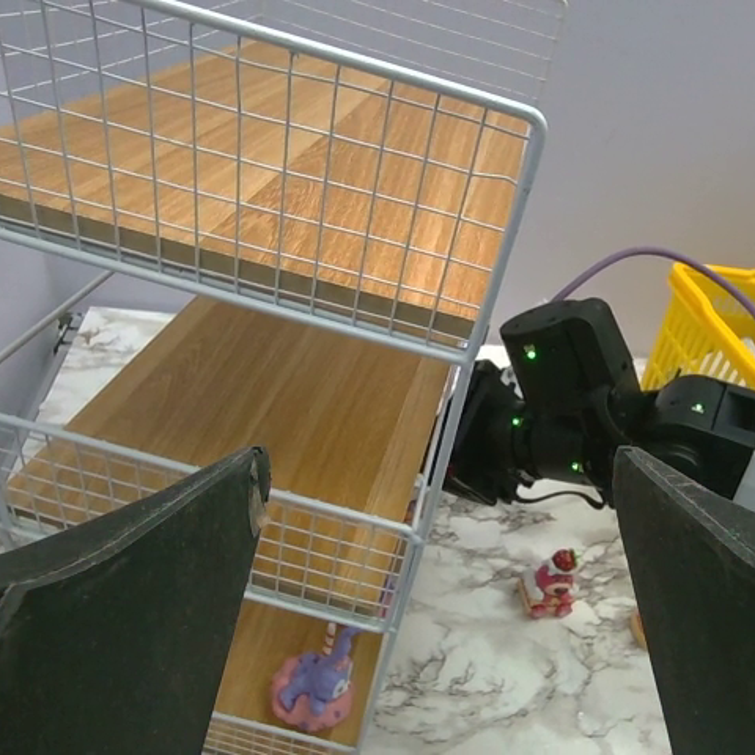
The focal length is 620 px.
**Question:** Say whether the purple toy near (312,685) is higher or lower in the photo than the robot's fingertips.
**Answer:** lower

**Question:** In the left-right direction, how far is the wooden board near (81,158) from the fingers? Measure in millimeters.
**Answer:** left by 131 millimeters

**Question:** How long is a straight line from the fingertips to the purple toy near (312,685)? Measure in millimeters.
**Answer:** roughly 375 millimeters

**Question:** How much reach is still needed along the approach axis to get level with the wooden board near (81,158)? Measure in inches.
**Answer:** roughly 5 inches

